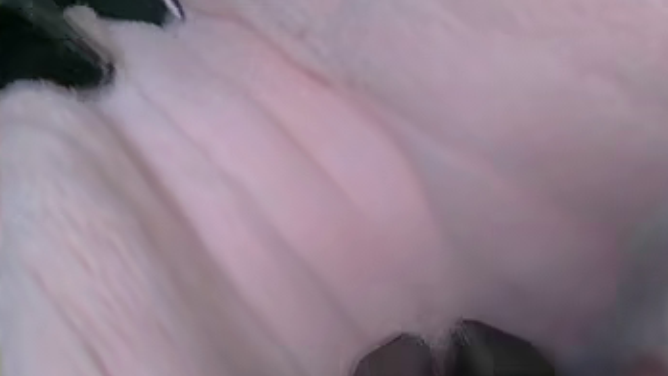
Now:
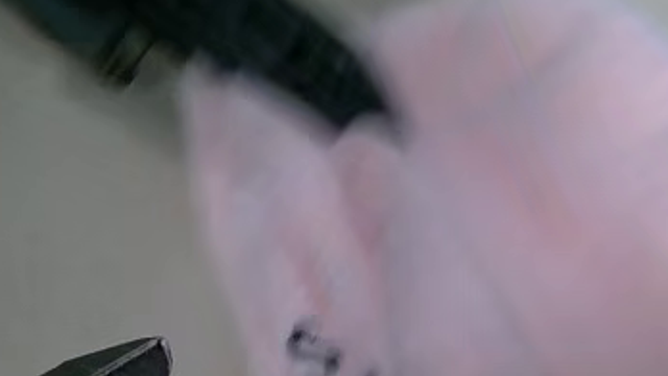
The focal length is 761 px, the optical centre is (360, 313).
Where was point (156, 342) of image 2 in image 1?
on the gripper
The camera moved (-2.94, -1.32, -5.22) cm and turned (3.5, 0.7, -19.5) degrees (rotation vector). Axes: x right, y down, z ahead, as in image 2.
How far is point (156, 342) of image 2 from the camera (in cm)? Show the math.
In image 1: it moves with the camera, so can't triangulate
Depth by eye: about 9.9 cm
